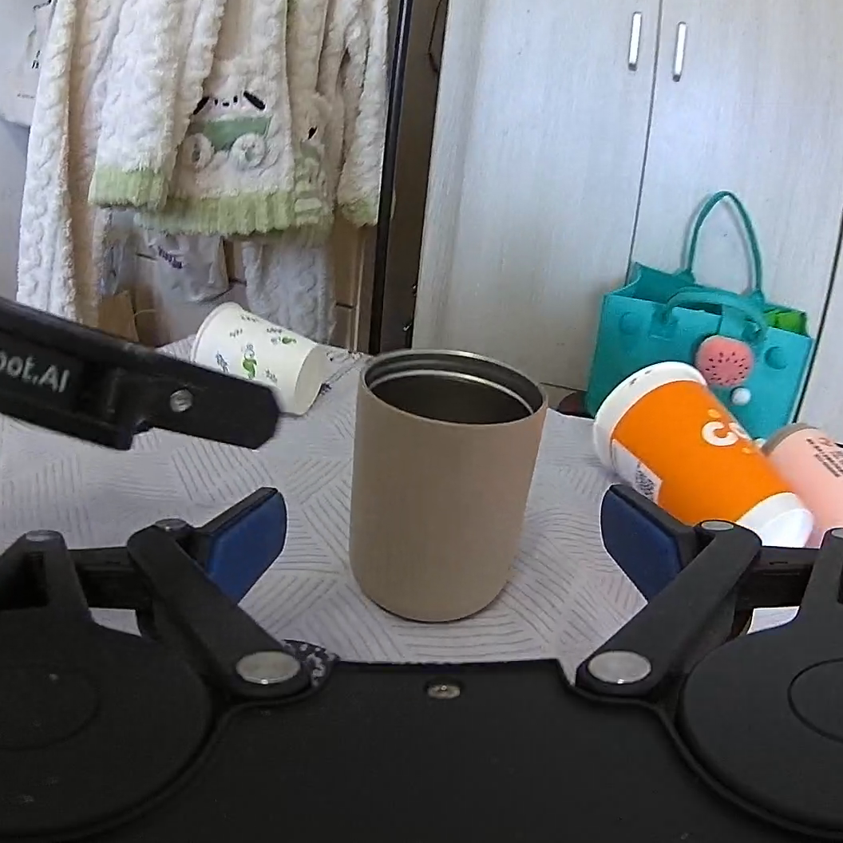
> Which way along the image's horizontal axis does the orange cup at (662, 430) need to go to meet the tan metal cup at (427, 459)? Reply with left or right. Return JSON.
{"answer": "left"}
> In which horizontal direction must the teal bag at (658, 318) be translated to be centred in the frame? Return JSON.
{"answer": "left"}
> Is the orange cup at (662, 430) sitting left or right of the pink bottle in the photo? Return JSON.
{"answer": "left"}
